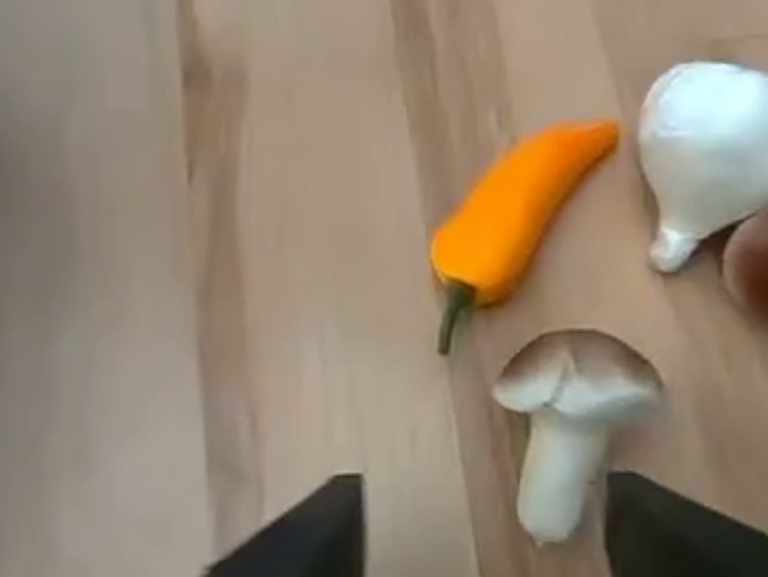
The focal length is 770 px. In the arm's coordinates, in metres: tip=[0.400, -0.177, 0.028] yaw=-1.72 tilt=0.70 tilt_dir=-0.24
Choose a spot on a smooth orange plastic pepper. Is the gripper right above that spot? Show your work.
Smooth orange plastic pepper: pixel (523, 197)
Spot straight below the gripper: (457, 552)
Offset right in the image ≈ 0.012 m
Offset up in the image ≈ 0.066 m
Image right, in the arm's axes = (cos(yaw), sin(yaw)) = (cos(-1.72), sin(-1.72)) = (-0.149, -0.989)
Image up, in the arm's axes = (-sin(yaw), cos(yaw)) = (0.989, -0.149)
Move = offset right · image right + offset up · image up = 0.012 · (-0.149, -0.989) + 0.066 · (0.989, -0.149) = (0.063, -0.022) m
Target = tip + move = (0.400, -0.177) + (0.063, -0.022) = (0.463, -0.199) m
Distance to move = √(0.063² + (-0.022)²) = 0.067 m
Lined up (within 0.02 m)? 0.067 ≥ 0.02, so no
